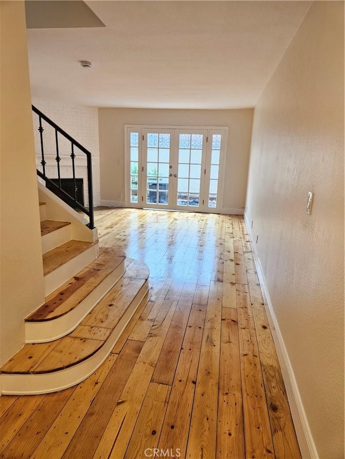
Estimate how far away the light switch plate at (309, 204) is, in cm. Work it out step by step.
Opposite edges: (311, 191), (308, 214)
Real size ≈ 12.7 cm
Size in pixels = √((311 - 308)² + (214 - 191)²) = 23 px
Focal length ≈ 280 px
Distance from the camera = focal length · real size / size in pixels = 280 · 12.7 / 23 = 154.6 cm
